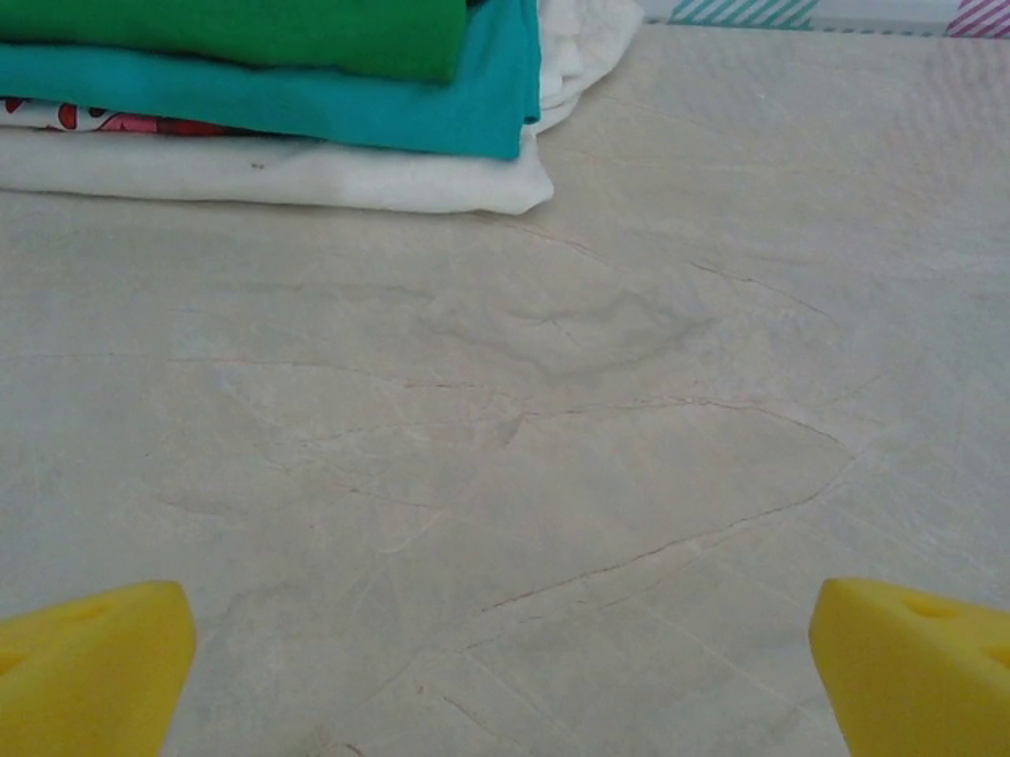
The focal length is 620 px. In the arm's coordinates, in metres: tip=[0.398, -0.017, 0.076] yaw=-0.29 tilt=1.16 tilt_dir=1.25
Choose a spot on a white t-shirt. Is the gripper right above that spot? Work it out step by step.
White t-shirt: at (316, 177)
Going straight down, the gripper lands at: (485, 707)
Gap right in the picture ≈ -0.063 m
Gap up in the picture ≈ 0.174 m
Picture right, in the arm's axes = (cos(yaw), sin(yaw)) = (cos(-0.29), sin(-0.29)) = (0.958, -0.286)
Picture up, in the arm's axes = (-sin(yaw), cos(yaw)) = (0.286, 0.958)
Move = gap right × picture right + gap up × picture up = -0.063 × (0.958, -0.286) + 0.174 × (0.286, 0.958) = (-0.011, 0.185) m
New position = tip + move = (0.398, -0.017) + (-0.011, 0.185) = (0.387, 0.168) m
Length of the move = √((-0.011)² + 0.185²) = 0.185 m
Lined up (within 0.02 m)? 0.185 ≥ 0.02, so no
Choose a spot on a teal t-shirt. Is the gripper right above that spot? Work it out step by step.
Teal t-shirt: at (316, 98)
Going straight down, the gripper lands at: (485, 707)
Gap right in the picture ≈ -0.061 m
Gap up in the picture ≈ 0.183 m
Picture right, in the arm's axes = (cos(yaw), sin(yaw)) = (cos(-0.29), sin(-0.29)) = (0.958, -0.286)
Picture up, in the arm's axes = (-sin(yaw), cos(yaw)) = (0.286, 0.958)
Move = gap right × picture right + gap up × picture up = -0.061 × (0.958, -0.286) + 0.183 × (0.286, 0.958) = (-0.006, 0.193) m
New position = tip + move = (0.398, -0.017) + (-0.006, 0.193) = (0.392, 0.176) m
Length of the move = √((-0.006)² + 0.193²) = 0.193 m
Lined up (within 0.02 m)? 0.193 ≥ 0.02, so no
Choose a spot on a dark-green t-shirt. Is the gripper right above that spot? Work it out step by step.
Dark-green t-shirt: at (237, 29)
Going straight down, the gripper lands at: (485, 707)
Gap right in the picture ≈ -0.087 m
Gap up in the picture ≈ 0.194 m
Picture right, in the arm's axes = (cos(yaw), sin(yaw)) = (cos(-0.29), sin(-0.29)) = (0.958, -0.286)
Picture up, in the arm's axes = (-sin(yaw), cos(yaw)) = (0.286, 0.958)
Move = gap right × picture right + gap up × picture up = -0.087 × (0.958, -0.286) + 0.194 × (0.286, 0.958) = (-0.028, 0.211) m
New position = tip + move = (0.398, -0.017) + (-0.028, 0.211) = (0.370, 0.194) m
Length of the move = √((-0.028)² + 0.211²) = 0.213 m
Lined up (within 0.02 m)? 0.213 ≥ 0.02, so no
